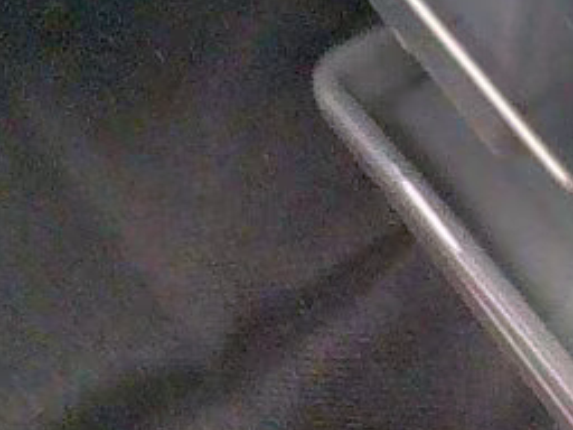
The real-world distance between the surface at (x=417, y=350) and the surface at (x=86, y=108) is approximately 5 in.
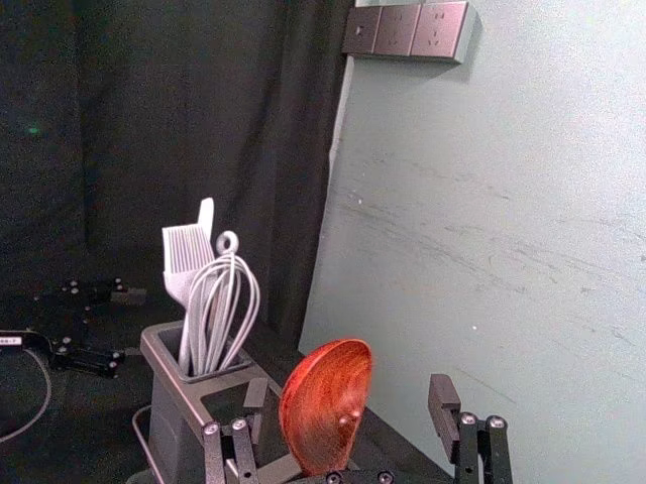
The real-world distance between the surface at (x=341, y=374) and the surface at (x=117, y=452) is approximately 11 in.
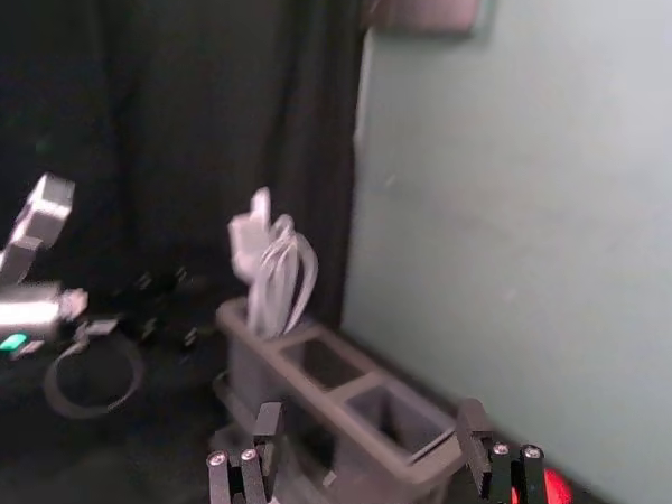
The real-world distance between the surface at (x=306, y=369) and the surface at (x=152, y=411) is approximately 9 in.
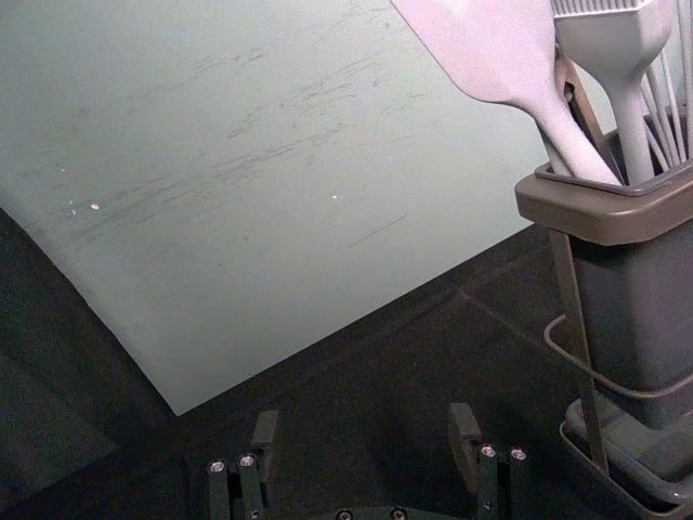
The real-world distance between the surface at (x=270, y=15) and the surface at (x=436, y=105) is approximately 12 in.
